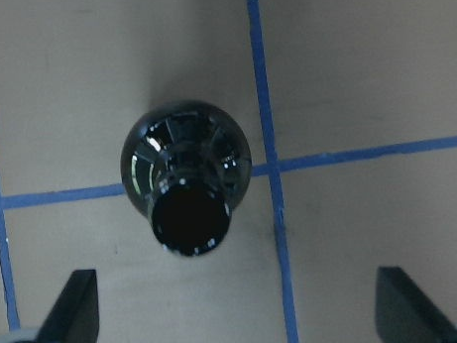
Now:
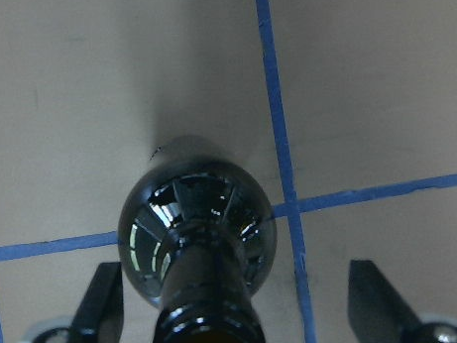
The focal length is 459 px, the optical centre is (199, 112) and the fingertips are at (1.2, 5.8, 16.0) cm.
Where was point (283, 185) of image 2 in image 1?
[265, 147]
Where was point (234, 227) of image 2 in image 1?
[217, 152]
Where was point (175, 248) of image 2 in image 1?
[166, 165]
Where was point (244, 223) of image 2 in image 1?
[225, 154]
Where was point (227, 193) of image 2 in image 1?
[212, 129]
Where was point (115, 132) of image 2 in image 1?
[117, 95]
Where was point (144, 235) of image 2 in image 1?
[142, 164]
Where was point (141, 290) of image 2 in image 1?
[142, 209]
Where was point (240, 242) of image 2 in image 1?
[221, 167]
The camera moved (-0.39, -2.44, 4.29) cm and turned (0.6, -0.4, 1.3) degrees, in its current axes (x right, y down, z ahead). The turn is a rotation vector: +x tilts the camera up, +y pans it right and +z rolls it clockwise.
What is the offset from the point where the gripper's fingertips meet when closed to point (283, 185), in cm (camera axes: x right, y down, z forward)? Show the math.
Same point in image 1: (265, 147)
Lens distortion: small
Corrected for the turn = (265, 147) rotated by (-0.6, 0.4, -1.3) degrees = (269, 150)
Shift in y = 150 − 185 = -35 px
Pixels from centre = 150 − 112 = 38 px
Depth = (focal length × move down − pixels from centre × move ahead) / shift = (459 × (-2.44) − 38 × 4.29) / (-35) = (-1119.96 − 163.02) / (-35) = -1282.98 / (-35) = 36.7 cm
Right of the camera = (x − centre x) × depth / focal length = (283 − 199) × 36.7 / 459 = 6.7 cm
Down from the camera = (y − centre y) × depth / focal length = (185 − 112) × 36.7 / 459 = 5.8 cm
From the fingertips = (right, down, depth) − fingertips = (6.7, 5.8, 36.7) − (1.2, 5.8, 16.0) = (5.5, 0.0, 20.7) cm
If I closed now, would that point be between the fingertips? no
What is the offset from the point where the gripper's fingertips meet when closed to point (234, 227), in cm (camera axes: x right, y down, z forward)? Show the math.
Same point in image 1: (217, 152)
Lens distortion: small
Corrected for the turn = (217, 152) rotated by (-0.6, 0.4, -1.3) degrees = (221, 156)
Shift in y = 156 − 227 = -71 px
Pixels from centre = 156 − 112 = 44 px
Depth = (focal length × move down − pixels from centre × move ahead) / shift = (459 × (-2.44) − 44 × 4.29) / (-71) = (-1119.96 − 188.76) / (-71) = -1308.72 / (-71) = 18.4 cm
Right of the camera = (x − centre x) × depth / focal length = (234 − 199) × 18.4 / 459 = 1.4 cm
Down from the camera = (y − centre y) × depth / focal length = (227 − 112) × 18.4 / 459 = 4.6 cm
From the fingertips = (right, down, depth) − fingertips = (1.4, 4.6, 18.4) − (1.2, 5.8, 16.0) = (0.2, -1.2, 2.4) cm
If I closed now, would that point be between the fingertips? no
